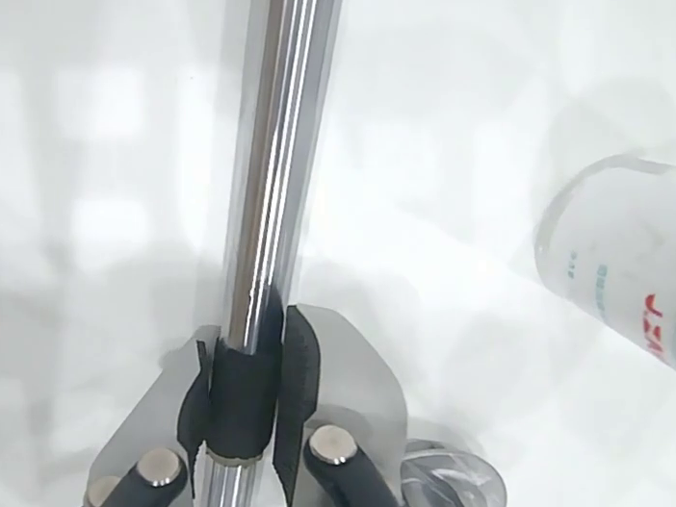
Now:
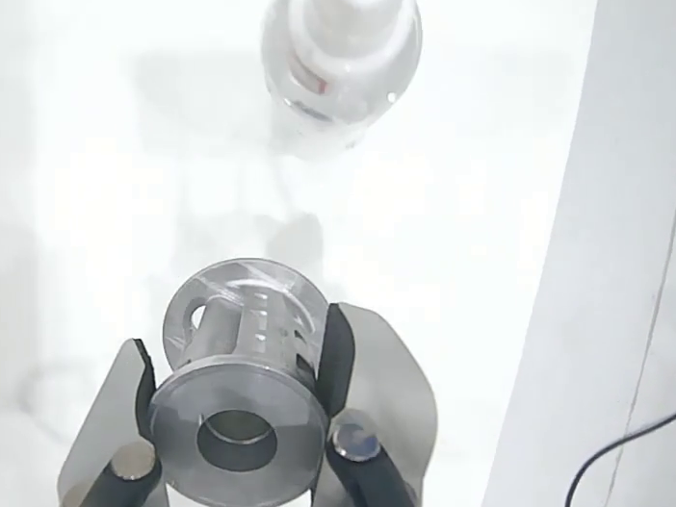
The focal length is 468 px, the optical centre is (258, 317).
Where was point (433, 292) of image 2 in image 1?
[612, 476]
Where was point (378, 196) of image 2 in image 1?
[615, 365]
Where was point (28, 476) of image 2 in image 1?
out of view
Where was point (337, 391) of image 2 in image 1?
on the gripper
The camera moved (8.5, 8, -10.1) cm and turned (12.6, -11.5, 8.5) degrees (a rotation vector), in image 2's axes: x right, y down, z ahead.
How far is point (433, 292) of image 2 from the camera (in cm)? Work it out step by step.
Match in image 1: (612, 476)
Lens distortion: too large to triangulate
Estimated depth ~ 22.4 cm
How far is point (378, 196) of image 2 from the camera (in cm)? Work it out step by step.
Match in image 1: (615, 365)
Lens distortion: too large to triangulate
Estimated depth ~ 21.4 cm
